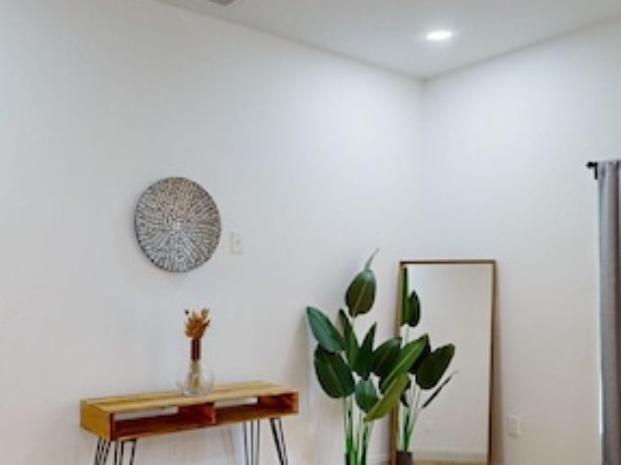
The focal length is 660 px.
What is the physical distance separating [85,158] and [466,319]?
8.71ft

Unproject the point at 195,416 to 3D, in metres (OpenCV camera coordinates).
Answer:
(-0.57, 0.92, 3.18)

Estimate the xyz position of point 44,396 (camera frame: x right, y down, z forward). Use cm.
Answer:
(-127, 78, 301)

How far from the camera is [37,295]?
3032 millimetres

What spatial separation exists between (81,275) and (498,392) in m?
2.79

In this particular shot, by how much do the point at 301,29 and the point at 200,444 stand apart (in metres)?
2.49

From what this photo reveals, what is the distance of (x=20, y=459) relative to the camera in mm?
2911

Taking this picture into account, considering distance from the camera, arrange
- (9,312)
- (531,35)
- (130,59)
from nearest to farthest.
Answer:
(9,312), (130,59), (531,35)

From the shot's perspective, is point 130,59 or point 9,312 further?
point 130,59

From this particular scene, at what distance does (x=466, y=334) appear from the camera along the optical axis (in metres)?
4.45

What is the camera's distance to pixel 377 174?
4622mm

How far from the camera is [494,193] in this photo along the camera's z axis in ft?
14.7

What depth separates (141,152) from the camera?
3.46m

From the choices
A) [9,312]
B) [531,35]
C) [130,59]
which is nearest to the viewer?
[9,312]

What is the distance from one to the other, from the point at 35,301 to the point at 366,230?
2.27 m

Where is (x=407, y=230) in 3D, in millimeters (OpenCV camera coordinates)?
(684, -3, 4771)

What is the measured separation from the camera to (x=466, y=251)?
15.2 ft

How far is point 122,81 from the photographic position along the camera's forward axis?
3.42 m

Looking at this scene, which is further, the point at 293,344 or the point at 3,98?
the point at 293,344

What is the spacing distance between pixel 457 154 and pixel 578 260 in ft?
3.72

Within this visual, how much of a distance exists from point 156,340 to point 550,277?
7.99ft

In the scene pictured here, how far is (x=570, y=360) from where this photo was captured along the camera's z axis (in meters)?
4.04

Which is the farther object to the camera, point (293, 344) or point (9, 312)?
point (293, 344)
